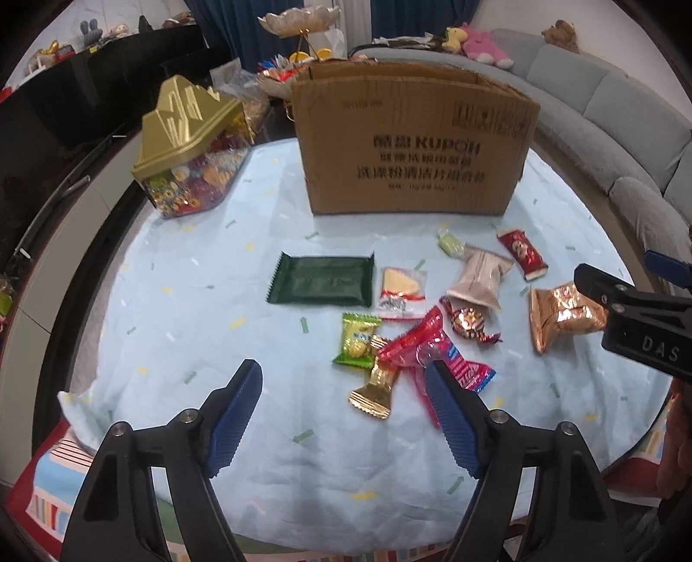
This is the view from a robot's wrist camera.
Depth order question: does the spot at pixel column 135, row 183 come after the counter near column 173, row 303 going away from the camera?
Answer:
Yes.
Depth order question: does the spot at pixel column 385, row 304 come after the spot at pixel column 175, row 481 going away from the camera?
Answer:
Yes.
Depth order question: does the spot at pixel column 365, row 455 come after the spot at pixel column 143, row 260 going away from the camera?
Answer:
No.
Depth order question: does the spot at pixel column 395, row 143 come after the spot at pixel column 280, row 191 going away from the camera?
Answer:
No.
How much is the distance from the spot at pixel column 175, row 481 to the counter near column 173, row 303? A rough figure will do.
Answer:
9 in.
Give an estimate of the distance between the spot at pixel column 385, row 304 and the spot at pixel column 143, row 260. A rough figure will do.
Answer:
12 in.
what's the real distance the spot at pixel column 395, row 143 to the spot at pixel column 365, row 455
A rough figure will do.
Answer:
10 in.
